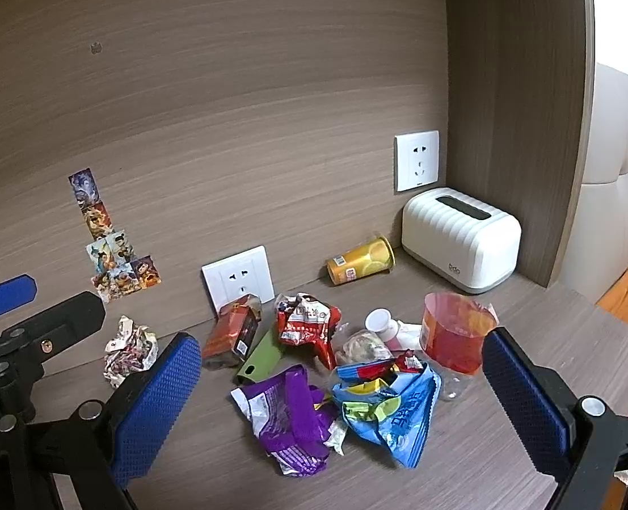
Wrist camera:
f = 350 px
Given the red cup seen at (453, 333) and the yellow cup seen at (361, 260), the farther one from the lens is the yellow cup.
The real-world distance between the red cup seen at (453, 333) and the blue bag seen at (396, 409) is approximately 0.08 m.
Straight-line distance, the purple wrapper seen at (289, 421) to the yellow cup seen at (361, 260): 0.27 m.
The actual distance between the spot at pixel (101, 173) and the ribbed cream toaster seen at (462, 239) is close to 0.44 m.
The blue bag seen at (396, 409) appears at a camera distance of 0.25 m.
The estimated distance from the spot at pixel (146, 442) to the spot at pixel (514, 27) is 0.52 m.
